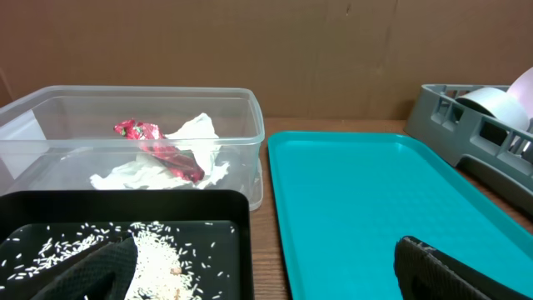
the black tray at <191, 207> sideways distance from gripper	Left 9 cm.
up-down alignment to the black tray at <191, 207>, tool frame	Down 13 cm.
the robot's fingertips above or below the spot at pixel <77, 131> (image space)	Below.
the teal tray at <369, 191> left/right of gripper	Right.
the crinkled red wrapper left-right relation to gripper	Left.
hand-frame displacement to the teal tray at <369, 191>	Right 15 cm / down 16 cm / forward 26 cm.
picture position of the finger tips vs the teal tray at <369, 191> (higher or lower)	Lower.
